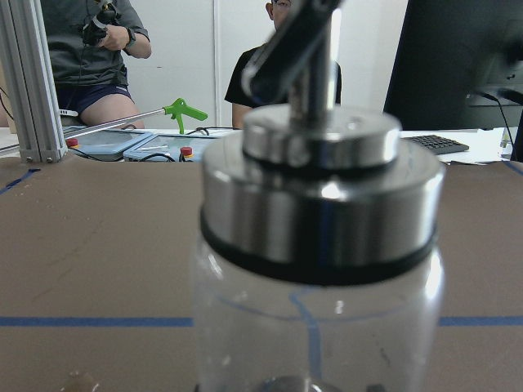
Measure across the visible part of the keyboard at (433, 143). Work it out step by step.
Physical size ~ 15.8 cm
Endpoints: (408, 137), (461, 151)
Size in pixels = sqrt((461 - 408)**2 + (151 - 137)**2) = 55 px
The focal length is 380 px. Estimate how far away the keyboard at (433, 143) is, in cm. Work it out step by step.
Depth = focal length * physical size / size in pixels = 380 * 15.8 / 55 = 109.2 cm
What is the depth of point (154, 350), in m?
0.269
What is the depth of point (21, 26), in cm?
54.7
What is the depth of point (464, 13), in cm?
68.5
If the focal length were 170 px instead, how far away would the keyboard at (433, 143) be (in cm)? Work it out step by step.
Depth = focal length * physical size / size in pixels = 170 * 15.8 / 55 = 48.8 cm
